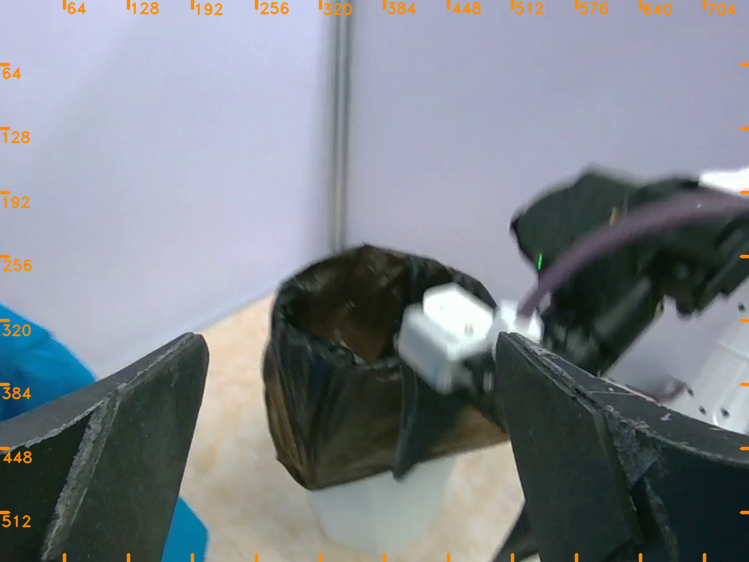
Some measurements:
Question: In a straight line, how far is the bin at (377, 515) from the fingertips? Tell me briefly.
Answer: The separation between the fingertips and the bin at (377, 515) measures 0.434 m.

